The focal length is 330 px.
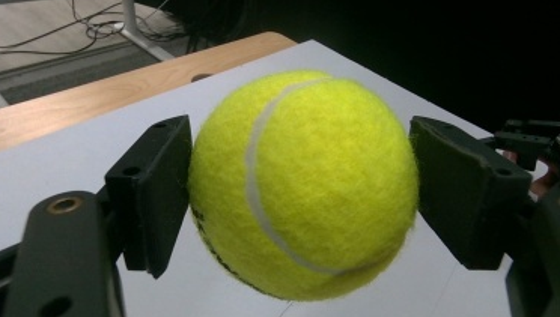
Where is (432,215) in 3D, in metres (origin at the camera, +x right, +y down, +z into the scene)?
(0.046, 0.017, 0.097)

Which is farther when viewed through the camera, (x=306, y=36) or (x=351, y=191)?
(x=306, y=36)

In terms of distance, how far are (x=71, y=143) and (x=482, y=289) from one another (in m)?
0.435

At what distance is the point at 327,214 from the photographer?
7.8 cm

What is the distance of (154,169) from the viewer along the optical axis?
7.8 centimetres

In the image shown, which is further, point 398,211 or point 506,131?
point 506,131

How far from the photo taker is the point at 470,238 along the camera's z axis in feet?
0.268

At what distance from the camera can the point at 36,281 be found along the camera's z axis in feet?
0.172

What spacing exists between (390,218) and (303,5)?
5.265 feet

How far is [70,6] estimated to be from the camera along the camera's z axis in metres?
2.199

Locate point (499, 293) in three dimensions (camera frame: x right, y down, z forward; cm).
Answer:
(20.6, 12.7, 30.2)

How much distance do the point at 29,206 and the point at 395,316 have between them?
1.069ft

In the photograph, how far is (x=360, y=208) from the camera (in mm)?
80

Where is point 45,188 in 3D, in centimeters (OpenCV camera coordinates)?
(-21.5, 2.8, 29.6)

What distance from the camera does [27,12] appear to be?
203.4cm

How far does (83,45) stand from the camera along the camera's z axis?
1.859m

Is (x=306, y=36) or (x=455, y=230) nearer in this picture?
(x=455, y=230)

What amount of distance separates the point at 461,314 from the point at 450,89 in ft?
3.005

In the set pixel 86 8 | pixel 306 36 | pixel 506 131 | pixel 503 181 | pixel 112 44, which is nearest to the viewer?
pixel 503 181

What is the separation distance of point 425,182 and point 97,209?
9.0 centimetres

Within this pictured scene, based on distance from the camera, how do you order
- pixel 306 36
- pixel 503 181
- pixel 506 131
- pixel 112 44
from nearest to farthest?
pixel 503 181, pixel 506 131, pixel 306 36, pixel 112 44

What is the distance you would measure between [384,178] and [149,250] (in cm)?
6.1

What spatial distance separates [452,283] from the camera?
11.83 inches
